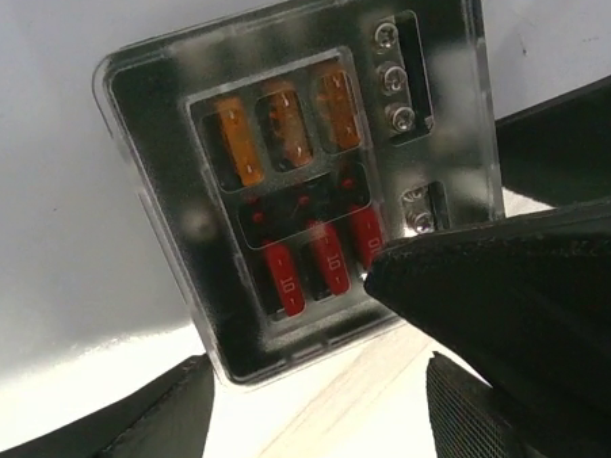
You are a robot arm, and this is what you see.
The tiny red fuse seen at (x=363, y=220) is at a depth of 13 centimeters.
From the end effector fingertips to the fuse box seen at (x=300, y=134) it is 6 centimeters.
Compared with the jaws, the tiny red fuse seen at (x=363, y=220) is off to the right.
